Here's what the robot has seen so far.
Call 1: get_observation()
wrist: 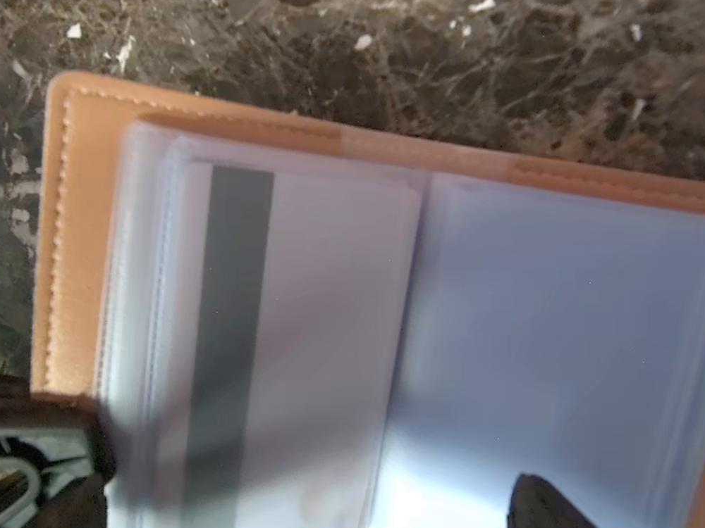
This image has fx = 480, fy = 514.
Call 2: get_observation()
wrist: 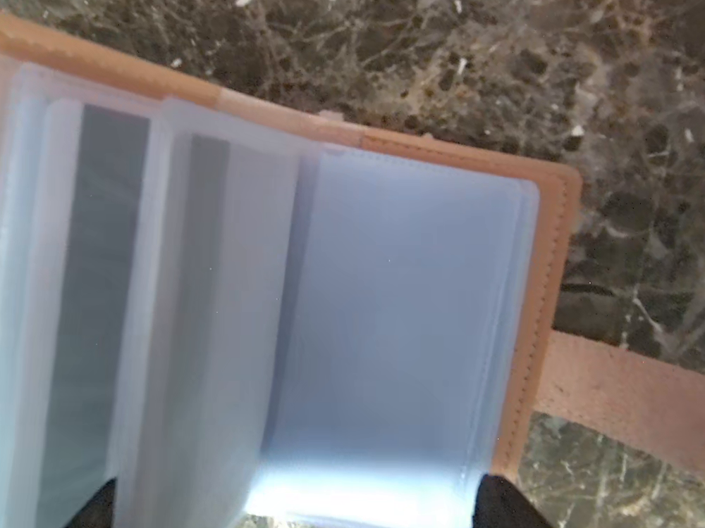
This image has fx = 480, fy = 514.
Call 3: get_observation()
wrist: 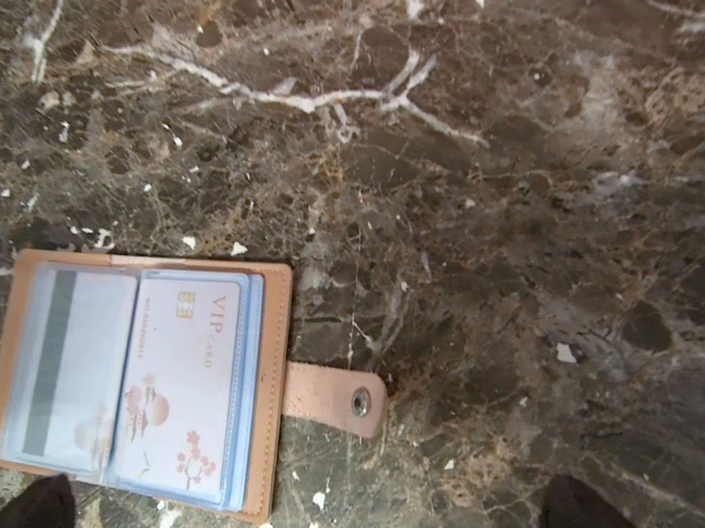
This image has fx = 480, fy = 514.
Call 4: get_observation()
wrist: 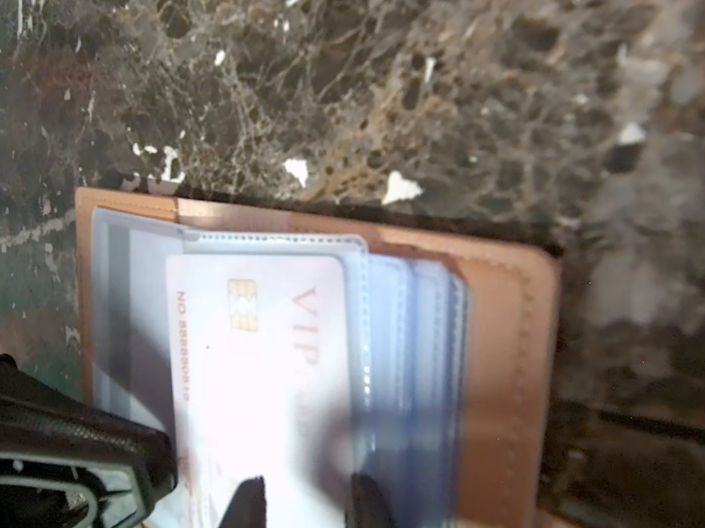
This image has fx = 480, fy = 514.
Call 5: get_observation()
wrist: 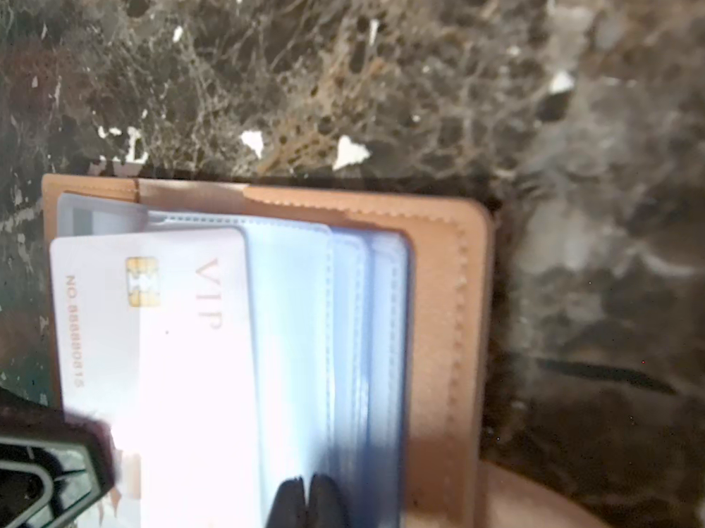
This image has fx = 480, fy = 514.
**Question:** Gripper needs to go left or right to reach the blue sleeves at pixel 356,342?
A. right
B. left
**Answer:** A

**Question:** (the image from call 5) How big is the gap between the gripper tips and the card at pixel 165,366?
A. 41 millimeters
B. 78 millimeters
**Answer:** A

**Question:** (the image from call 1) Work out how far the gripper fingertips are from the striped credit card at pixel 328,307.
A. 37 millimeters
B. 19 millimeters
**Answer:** A

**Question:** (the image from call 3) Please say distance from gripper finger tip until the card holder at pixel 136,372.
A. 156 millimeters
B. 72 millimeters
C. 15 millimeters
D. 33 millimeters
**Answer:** A

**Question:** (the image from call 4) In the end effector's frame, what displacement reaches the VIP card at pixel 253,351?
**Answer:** 10 millimeters to the left, 16 millimeters up, 24 millimeters forward

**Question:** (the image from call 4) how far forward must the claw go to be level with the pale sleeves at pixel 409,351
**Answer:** 6 millimeters

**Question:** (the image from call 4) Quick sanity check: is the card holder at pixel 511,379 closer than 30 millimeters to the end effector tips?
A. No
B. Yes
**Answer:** A

